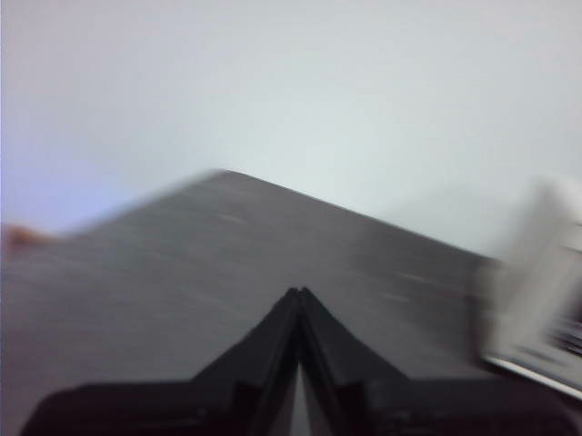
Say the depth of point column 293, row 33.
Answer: ~74.8 cm
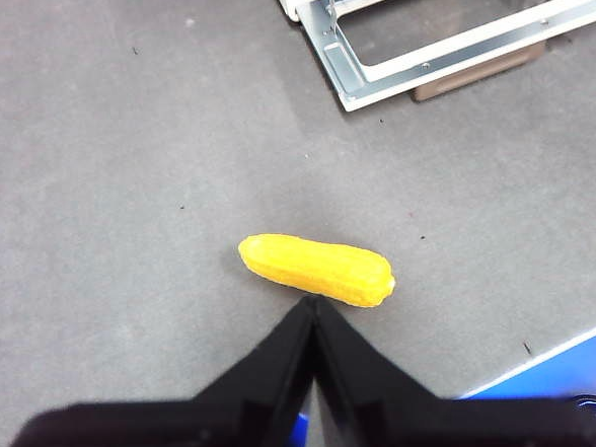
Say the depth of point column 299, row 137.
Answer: ~47.0 cm
